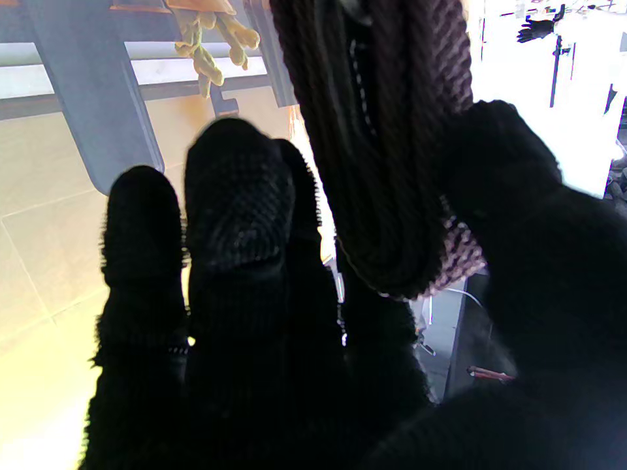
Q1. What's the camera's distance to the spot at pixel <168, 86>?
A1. ~16.6 inches.

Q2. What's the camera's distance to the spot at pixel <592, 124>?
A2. ~130.9 inches.

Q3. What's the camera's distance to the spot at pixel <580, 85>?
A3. ~123.2 inches.

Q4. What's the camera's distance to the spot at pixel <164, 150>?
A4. ~16.6 inches.

